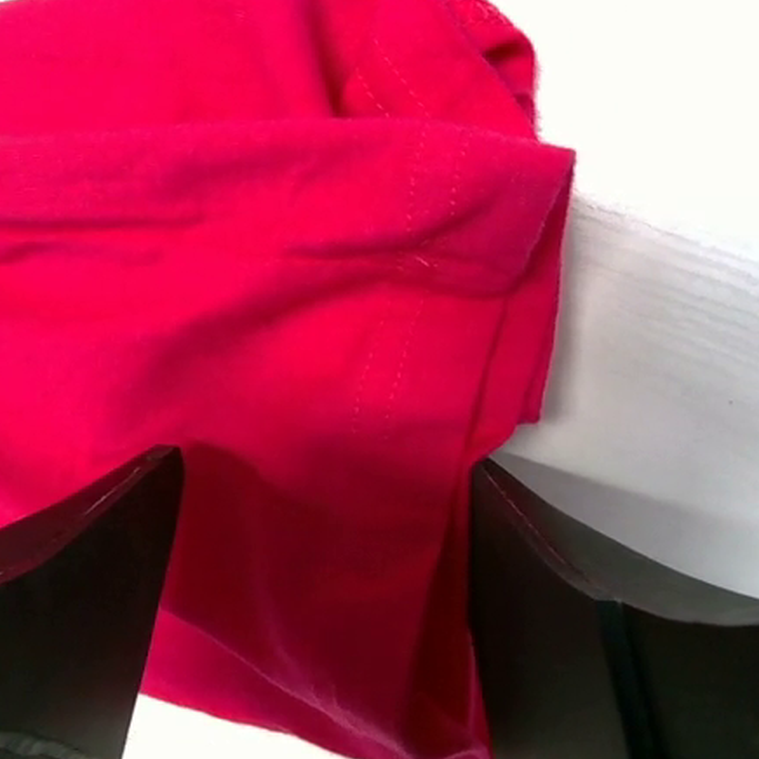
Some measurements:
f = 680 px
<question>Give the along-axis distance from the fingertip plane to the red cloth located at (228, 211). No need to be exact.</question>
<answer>3 centimeters.</answer>
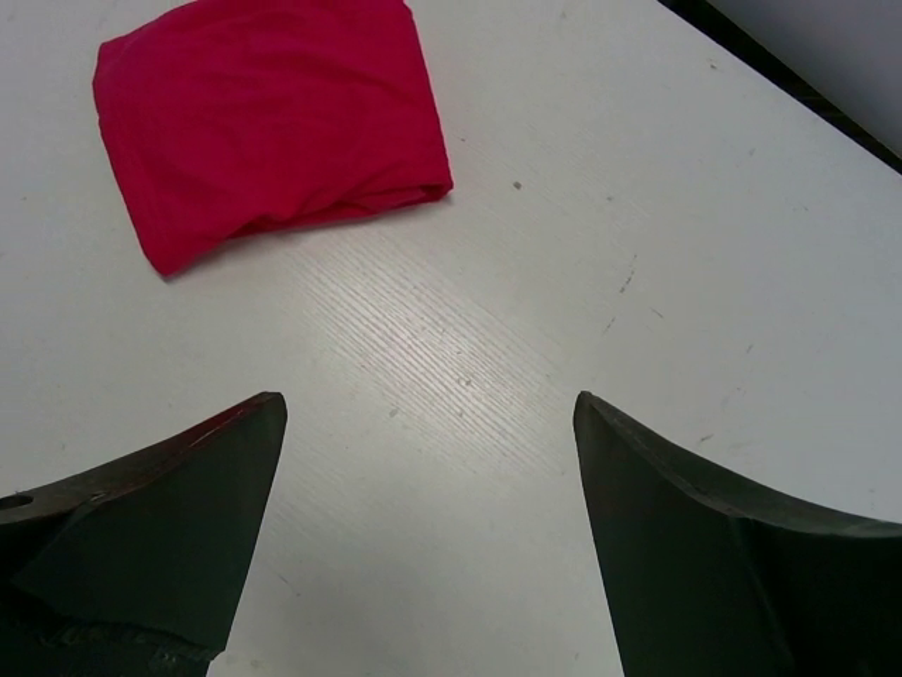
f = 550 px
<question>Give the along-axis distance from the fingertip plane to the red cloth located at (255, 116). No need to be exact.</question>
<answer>28 centimeters.</answer>
